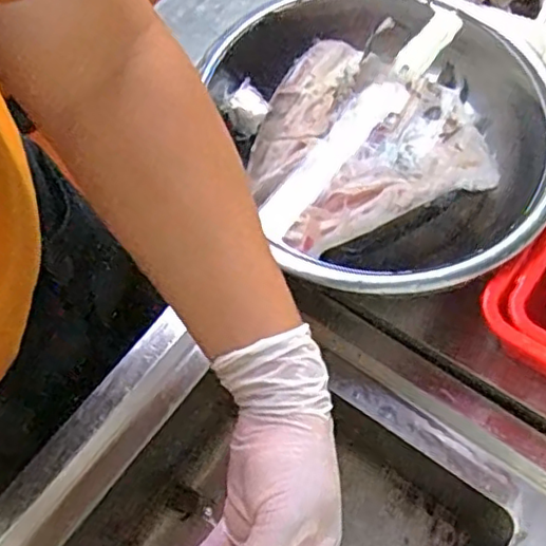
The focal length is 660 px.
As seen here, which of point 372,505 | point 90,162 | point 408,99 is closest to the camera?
point 90,162

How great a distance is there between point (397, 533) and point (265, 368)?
39.9 cm

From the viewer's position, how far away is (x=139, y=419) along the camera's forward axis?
0.62 metres

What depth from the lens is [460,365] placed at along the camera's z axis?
605 millimetres

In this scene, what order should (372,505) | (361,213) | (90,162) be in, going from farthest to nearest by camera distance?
(372,505) → (361,213) → (90,162)

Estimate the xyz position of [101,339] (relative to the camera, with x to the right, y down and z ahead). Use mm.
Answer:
(-164, 65, 668)

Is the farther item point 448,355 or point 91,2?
point 448,355

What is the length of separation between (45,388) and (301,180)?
31.5 centimetres

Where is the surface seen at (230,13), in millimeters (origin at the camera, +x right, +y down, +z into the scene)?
(-50, -317, 825)

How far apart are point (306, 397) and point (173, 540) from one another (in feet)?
1.23

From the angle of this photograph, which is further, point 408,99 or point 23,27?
point 408,99

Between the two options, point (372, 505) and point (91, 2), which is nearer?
point (91, 2)

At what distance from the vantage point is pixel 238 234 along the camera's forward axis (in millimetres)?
405

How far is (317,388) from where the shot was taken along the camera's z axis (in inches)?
16.36

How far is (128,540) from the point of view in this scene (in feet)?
2.29

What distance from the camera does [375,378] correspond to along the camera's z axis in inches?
24.26

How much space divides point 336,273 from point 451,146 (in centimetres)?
19.0

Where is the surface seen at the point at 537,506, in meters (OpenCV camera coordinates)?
(0.231, 0.205, 0.560)

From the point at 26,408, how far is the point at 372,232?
14.10 inches

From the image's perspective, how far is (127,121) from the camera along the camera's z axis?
0.39 m

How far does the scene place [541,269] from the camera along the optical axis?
0.55 metres

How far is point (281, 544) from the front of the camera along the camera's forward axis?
1.265 ft

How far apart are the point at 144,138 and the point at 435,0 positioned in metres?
0.41
